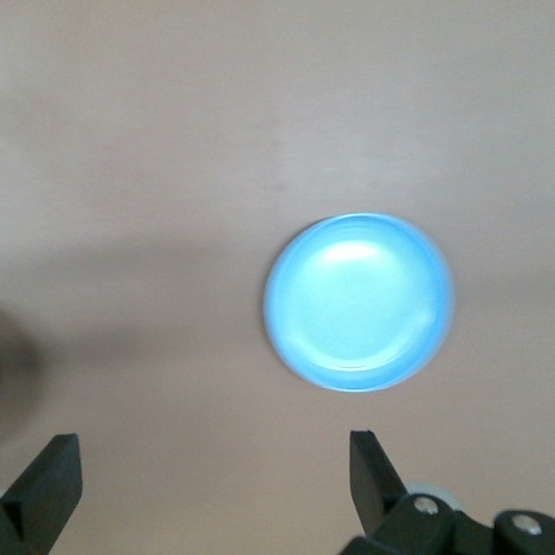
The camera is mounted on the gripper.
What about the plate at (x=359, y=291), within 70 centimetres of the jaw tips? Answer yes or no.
yes
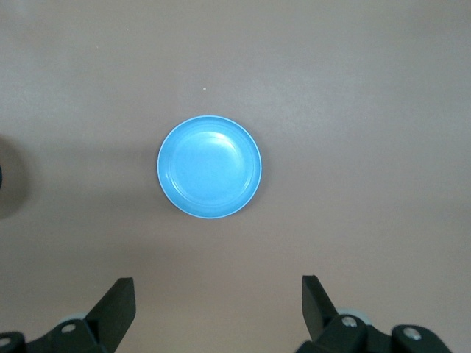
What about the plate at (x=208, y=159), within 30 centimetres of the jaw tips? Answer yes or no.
no
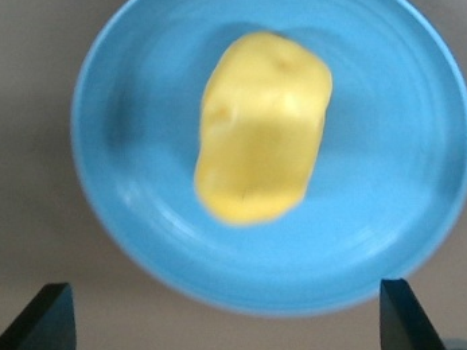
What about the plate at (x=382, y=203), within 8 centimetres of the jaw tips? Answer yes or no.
no
